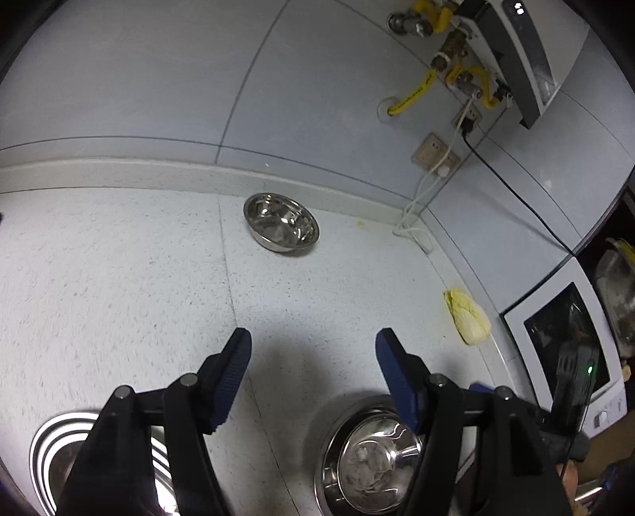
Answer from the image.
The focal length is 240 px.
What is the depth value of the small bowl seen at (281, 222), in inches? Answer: About 16.1 inches from the camera.
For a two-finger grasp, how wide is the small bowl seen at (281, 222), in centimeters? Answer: Looks like 12.6 centimeters.
